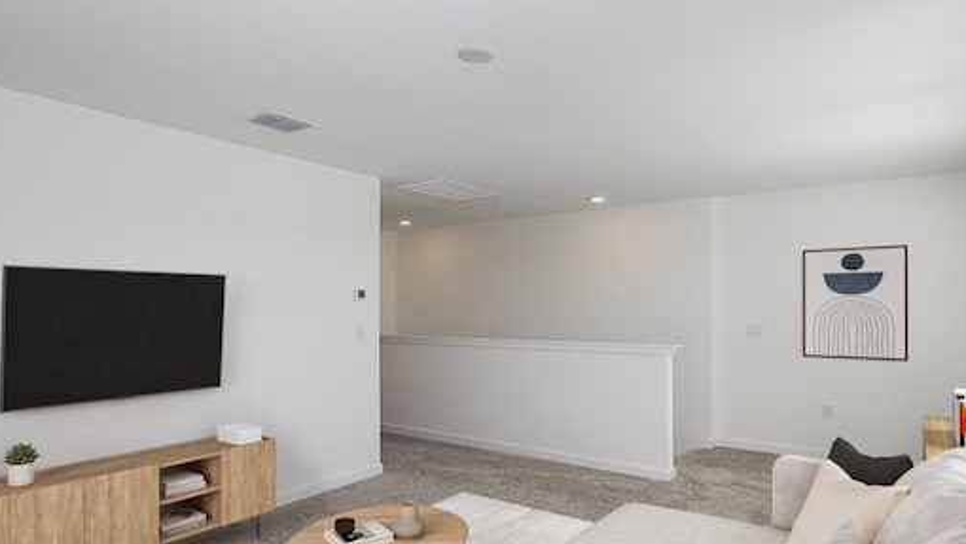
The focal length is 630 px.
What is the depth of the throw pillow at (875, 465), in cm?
262.3
